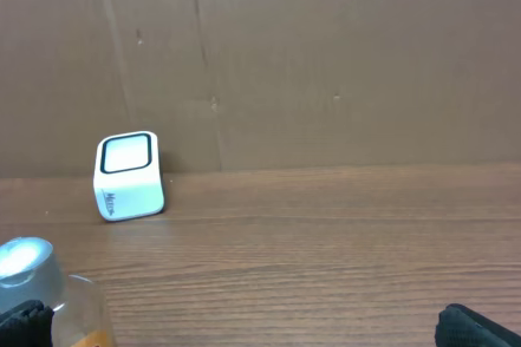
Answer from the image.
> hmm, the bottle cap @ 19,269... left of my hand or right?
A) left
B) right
A
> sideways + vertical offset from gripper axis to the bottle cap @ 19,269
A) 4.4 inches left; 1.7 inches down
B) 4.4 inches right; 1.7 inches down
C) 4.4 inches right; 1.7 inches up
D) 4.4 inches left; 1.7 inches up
A
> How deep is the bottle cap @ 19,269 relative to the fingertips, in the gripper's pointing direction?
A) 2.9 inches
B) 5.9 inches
A
